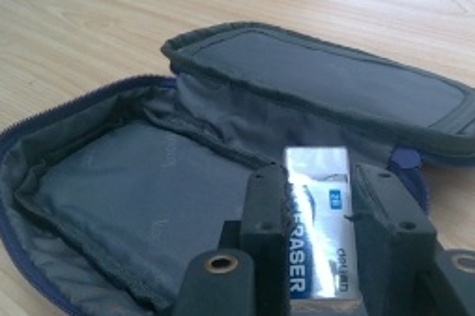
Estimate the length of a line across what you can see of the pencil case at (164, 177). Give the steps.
Actual size ≈ 24.0 cm
Opposite edges: (4, 242), (424, 73)
Size in the image = √((424 − 4)² + (242 − 73)²) = 453 px
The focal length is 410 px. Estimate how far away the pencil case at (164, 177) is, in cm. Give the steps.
Distance = focal length × actual size ÷ size in the image = 410 × 24.0 ÷ 453 = 21.7 cm
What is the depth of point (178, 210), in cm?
21.9
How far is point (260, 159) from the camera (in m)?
0.231
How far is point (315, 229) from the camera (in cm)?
9.7
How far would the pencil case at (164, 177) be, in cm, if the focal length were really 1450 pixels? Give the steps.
Distance = focal length × actual size ÷ size in the image = 1450 × 24.0 ÷ 453 = 76.8 cm
